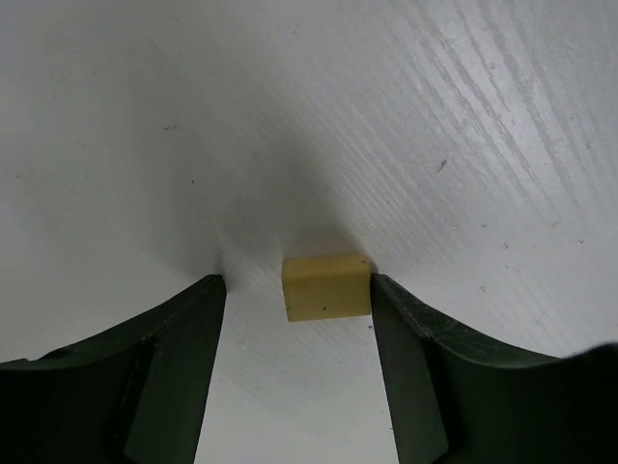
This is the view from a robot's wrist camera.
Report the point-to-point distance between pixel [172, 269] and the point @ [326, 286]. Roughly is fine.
approx. 61 mm
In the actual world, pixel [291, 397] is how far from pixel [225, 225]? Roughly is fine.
approx. 93 mm
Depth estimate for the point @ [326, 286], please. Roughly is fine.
approx. 138 mm
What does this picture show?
A small tan, block-like object sits on a pale, marked surface between two dark gripper fingers.
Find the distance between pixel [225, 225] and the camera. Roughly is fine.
approx. 139 mm
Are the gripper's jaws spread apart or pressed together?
Spread apart
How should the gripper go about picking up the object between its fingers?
Center over it, then close gently on its sides
